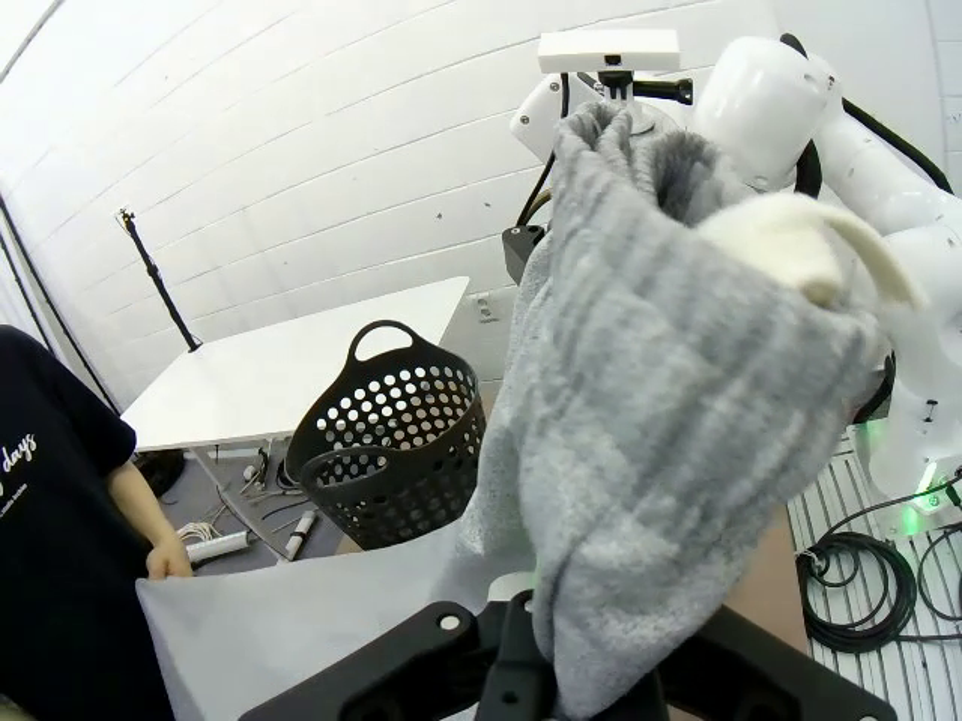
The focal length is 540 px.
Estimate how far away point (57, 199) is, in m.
2.02
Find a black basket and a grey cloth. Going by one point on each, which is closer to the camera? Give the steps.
Black basket: at (406, 397), depth ≈ 72.4 cm
Grey cloth: at (669, 406), depth ≈ 6.4 cm
Comparison: 6.4 < 72.4
Answer: grey cloth
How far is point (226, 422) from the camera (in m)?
1.19
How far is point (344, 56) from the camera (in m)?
1.48
